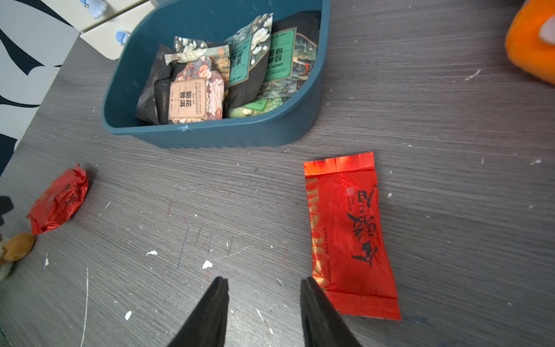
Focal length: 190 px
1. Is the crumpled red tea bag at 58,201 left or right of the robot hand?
left
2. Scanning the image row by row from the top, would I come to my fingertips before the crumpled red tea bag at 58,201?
no
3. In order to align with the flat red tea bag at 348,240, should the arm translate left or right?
right
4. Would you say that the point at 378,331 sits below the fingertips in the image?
yes
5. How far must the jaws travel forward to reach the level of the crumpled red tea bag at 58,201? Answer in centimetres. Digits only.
16.0
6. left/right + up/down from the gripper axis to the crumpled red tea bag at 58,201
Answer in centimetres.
left: 29.2 and down: 6.3
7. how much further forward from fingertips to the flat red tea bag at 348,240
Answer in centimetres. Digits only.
4.4
